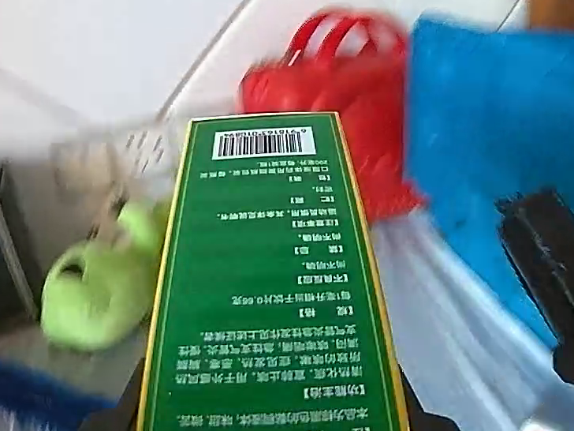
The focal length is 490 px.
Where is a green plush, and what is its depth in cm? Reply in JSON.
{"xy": [96, 289], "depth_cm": 43.8}
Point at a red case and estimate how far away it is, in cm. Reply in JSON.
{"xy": [345, 92], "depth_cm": 55.1}
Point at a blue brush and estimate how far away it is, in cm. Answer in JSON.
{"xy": [31, 392], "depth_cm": 42.7}
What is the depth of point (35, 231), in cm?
60.7
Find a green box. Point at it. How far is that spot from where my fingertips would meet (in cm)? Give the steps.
Where the fingertips would meet: pixel (263, 373), depth ≈ 13.1 cm
Green box: pixel (275, 384), depth ≈ 9.1 cm
Ahead = object depth − fingertip depth = 9.1 − 13.1 = -4.0 cm
Right of the fingertips ≈ 0.2 cm
Down from the fingertips ≈ -0.8 cm
Straight-line distance = √(ahead² + right² + down²) = √((-4.0)² + 0.2² + (-0.8)²) = 4.1 cm
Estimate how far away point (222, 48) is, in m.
0.611
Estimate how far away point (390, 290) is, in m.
0.561
